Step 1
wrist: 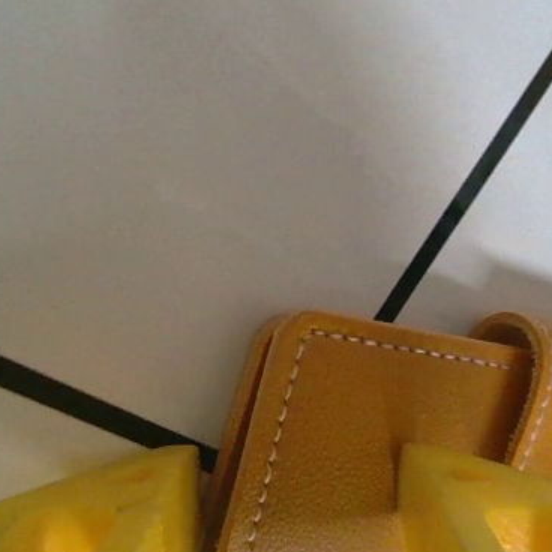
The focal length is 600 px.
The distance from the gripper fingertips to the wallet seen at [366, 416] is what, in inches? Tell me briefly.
roughly 0.6 inches
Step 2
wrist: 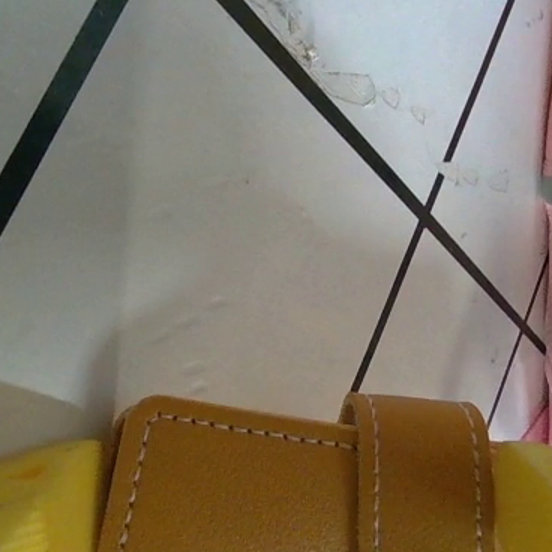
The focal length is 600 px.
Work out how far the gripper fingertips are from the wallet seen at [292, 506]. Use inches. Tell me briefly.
The fingertips are 0.3 inches from the wallet seen at [292, 506].
